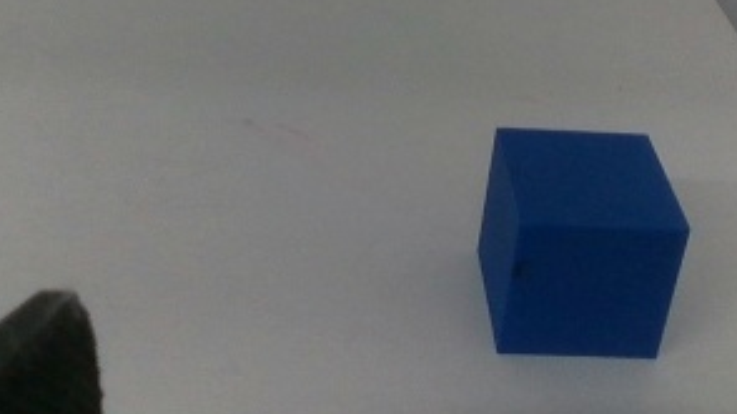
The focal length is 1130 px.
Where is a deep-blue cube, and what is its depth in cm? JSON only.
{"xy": [585, 227], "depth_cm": 31.9}
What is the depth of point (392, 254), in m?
0.379
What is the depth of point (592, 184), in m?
0.337
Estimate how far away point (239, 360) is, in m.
0.331
